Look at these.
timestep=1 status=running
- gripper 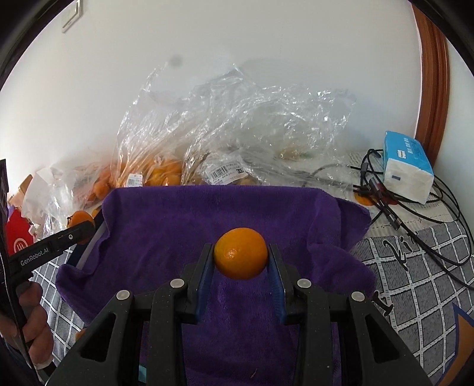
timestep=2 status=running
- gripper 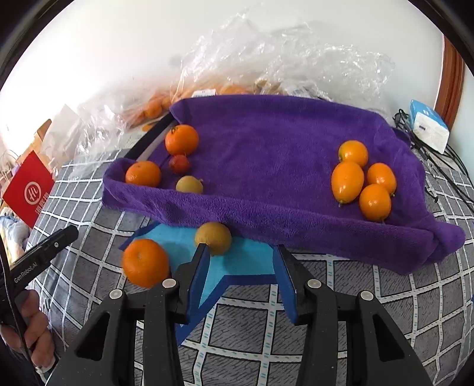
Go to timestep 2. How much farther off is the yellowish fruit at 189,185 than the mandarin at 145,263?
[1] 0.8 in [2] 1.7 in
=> [2] 1.7 in
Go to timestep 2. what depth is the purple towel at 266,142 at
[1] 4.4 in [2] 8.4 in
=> [2] 8.4 in
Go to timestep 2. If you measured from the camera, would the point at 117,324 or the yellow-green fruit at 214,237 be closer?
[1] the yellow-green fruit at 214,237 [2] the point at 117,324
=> [2] the point at 117,324
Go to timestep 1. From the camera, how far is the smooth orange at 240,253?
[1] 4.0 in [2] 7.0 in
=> [1] 4.0 in
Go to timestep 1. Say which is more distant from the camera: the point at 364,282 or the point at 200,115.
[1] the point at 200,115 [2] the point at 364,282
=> [1] the point at 200,115
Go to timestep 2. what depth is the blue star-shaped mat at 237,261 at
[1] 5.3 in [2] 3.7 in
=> [1] 5.3 in
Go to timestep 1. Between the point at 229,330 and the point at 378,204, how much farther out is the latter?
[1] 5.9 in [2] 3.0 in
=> [2] 3.0 in
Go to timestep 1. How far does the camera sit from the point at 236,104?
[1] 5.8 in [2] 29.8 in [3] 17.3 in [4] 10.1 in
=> [4] 10.1 in
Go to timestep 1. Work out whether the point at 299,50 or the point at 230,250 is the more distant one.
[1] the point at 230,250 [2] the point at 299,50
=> [2] the point at 299,50
